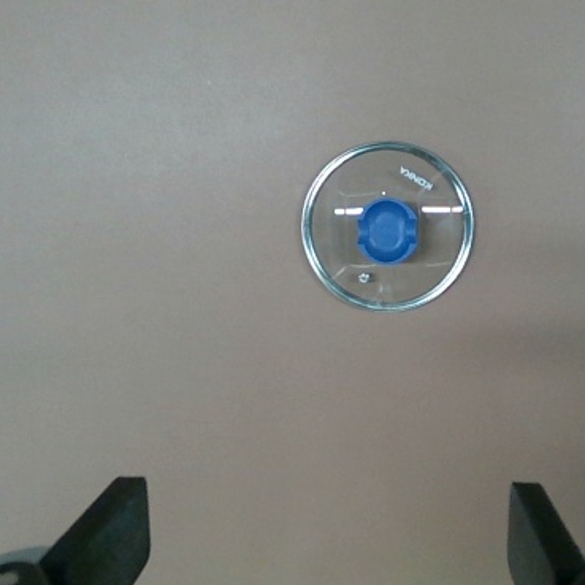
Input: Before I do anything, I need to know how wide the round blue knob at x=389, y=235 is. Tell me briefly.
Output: Looks like 0.055 m.
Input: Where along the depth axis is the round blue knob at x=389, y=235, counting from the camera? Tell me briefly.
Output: Maybe 0.570 m.
